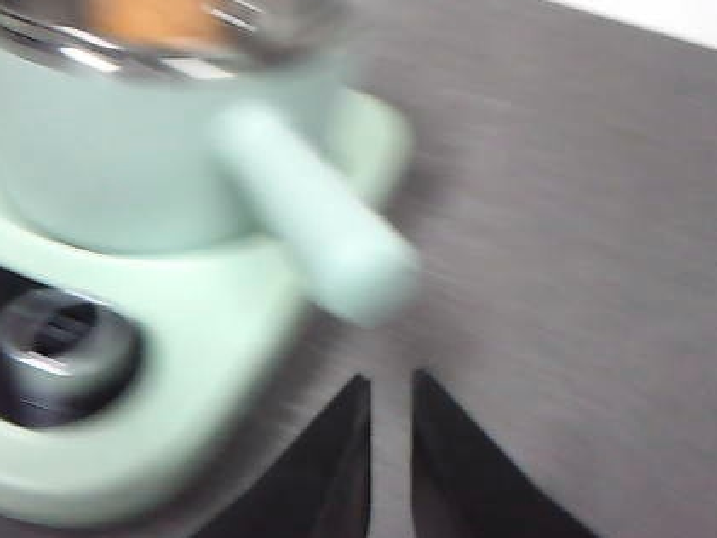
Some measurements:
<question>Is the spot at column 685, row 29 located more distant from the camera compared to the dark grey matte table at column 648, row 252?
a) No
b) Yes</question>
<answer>b) Yes</answer>
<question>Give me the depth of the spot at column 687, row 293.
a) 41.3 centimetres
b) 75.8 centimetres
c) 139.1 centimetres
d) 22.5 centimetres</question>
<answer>a) 41.3 centimetres</answer>
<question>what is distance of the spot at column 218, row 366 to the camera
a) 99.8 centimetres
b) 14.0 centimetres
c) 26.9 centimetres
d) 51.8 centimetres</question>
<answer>c) 26.9 centimetres</answer>
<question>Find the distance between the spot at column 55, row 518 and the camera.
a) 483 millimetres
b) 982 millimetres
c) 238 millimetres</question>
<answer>c) 238 millimetres</answer>
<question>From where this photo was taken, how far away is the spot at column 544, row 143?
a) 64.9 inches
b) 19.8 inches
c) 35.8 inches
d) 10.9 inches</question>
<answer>b) 19.8 inches</answer>
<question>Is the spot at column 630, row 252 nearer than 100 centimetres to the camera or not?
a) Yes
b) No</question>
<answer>a) Yes</answer>
